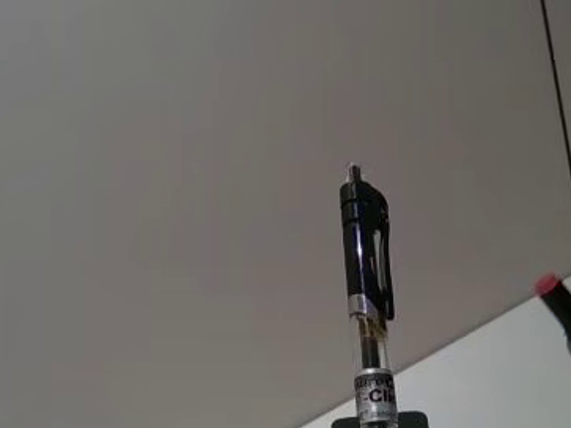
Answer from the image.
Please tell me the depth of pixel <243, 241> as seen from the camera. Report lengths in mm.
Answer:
roughly 468 millimetres
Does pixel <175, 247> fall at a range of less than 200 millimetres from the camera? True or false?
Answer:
false
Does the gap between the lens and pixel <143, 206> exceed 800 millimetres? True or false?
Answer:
false
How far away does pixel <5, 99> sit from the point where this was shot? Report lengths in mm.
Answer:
roughly 398 millimetres
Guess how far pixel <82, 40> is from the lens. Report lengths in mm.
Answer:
roughly 404 millimetres
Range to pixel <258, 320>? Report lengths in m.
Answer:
roughly 0.487 metres
